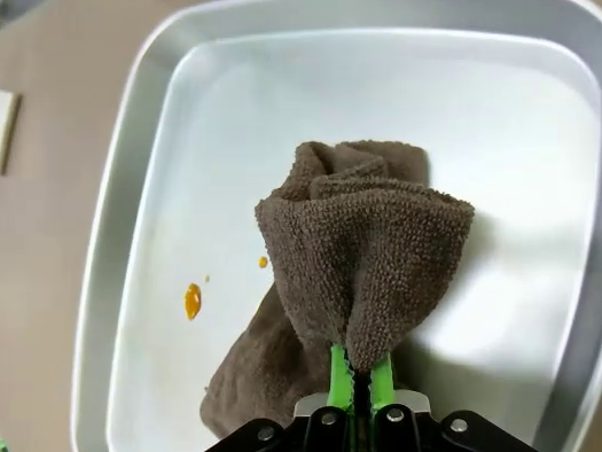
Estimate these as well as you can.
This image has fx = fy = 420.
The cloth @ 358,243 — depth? approximately 4.9 inches
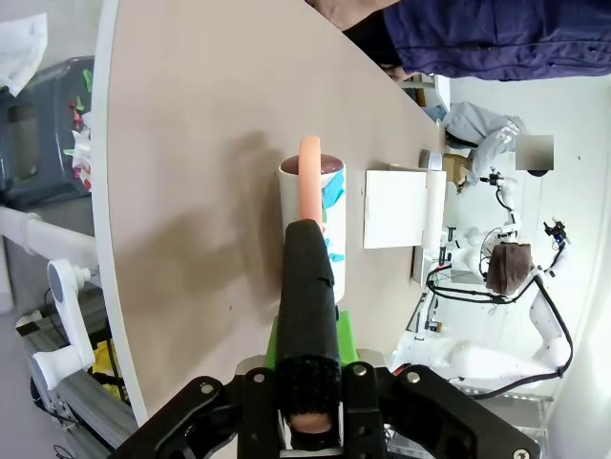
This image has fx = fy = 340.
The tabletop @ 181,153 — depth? approximately 6.3 inches
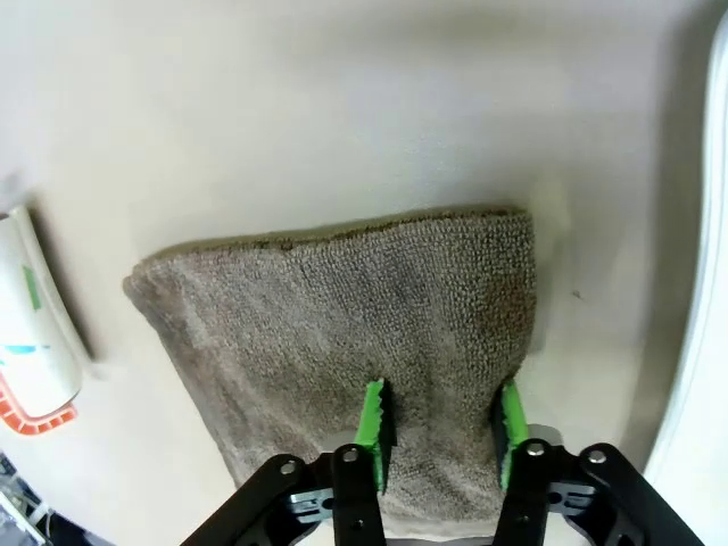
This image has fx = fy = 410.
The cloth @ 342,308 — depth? approximately 5.5 inches
